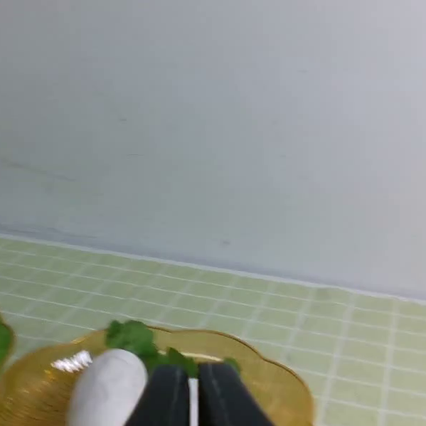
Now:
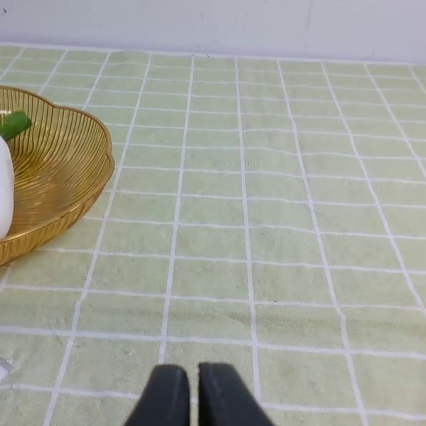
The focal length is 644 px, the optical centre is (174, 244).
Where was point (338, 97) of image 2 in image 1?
out of view
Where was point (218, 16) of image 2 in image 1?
[424, 266]
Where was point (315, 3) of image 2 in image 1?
out of view
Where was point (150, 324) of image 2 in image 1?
out of view
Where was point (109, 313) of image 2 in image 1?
out of view
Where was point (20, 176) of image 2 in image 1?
hidden
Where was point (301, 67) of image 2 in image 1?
out of view
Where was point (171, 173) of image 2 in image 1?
out of view
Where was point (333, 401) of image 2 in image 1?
out of view
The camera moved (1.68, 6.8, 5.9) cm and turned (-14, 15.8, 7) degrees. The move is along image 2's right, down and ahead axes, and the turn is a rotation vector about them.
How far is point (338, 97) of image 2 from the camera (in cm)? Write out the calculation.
Match in image 1: out of view, so can't triangulate
Estimated depth ≈ 64.3 cm
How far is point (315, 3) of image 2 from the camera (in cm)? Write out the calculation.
Match in image 1: out of view, so can't triangulate
Estimated depth ≈ 70.9 cm
